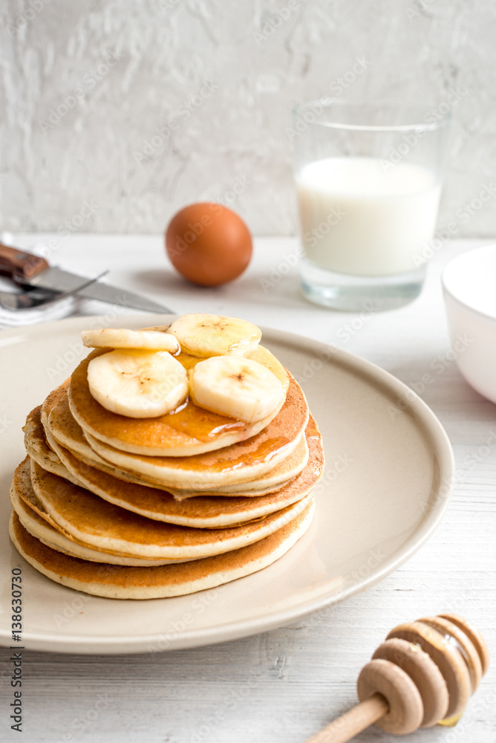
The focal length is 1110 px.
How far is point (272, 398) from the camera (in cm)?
35.4
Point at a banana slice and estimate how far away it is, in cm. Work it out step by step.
Position in the image: (137, 383)
Edge pixels: (87, 377), (187, 387)
Span in the image = √((187 - 87)² + (387 - 377)²) = 100 px
Real span ≈ 3.2 cm
Depth = focal length × real span / span in the image = 1110 × 3.2 / 100 = 35.5 cm
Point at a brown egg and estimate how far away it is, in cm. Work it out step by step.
Position in the image: (209, 244)
Edge pixels: (170, 221), (246, 265)
Span in the image = √((246 - 170)² + (265 - 221)²) = 88 px
Real span ≈ 4.6 cm
Depth = focal length × real span / span in the image = 1110 × 4.6 / 88 = 58.0 cm
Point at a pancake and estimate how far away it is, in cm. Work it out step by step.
Position in the image: (158, 573)
Edge pixels: (33, 567), (303, 533)
Span in the image = √((303 - 33)² + (567 - 533)²) = 272 px
Real span ≈ 8.5 cm
Depth = focal length × real span / span in the image = 1110 × 8.5 / 272 = 34.7 cm
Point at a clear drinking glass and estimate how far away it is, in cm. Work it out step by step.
Position in the image: (366, 199)
Edge pixels: (360, 309), (372, 104)
Span in the image = √((372 - 360)² + (309 - 104)²) = 205 px
Real span ≈ 10.1 cm
Depth = focal length × real span / span in the image = 1110 × 10.1 / 205 = 54.7 cm
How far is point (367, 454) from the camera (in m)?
0.40
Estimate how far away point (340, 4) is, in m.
0.59
